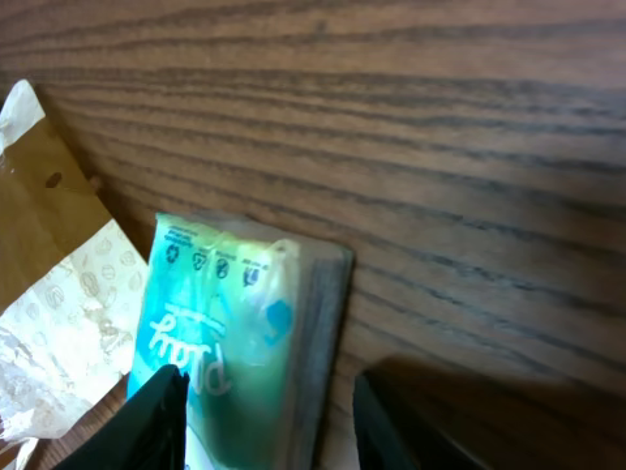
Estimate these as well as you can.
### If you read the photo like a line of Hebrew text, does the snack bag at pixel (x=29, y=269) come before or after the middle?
after

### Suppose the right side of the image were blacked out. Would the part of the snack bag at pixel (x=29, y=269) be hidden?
no

